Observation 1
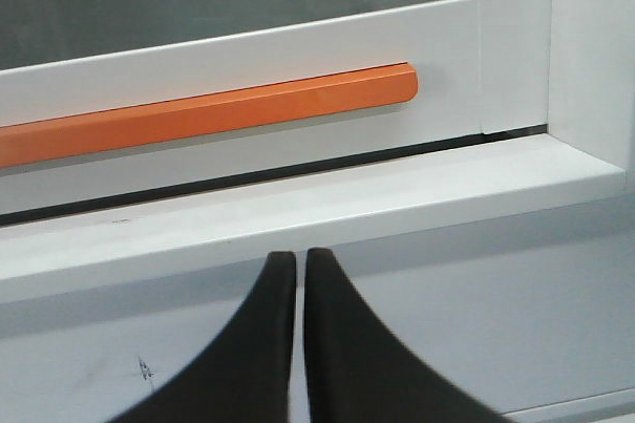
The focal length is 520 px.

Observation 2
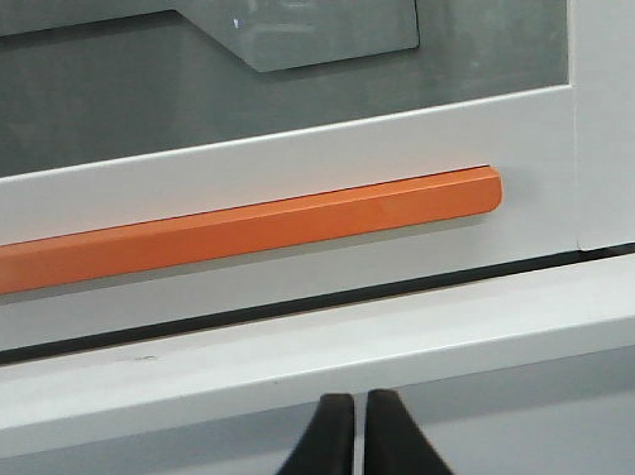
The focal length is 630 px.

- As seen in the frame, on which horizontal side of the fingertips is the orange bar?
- Left
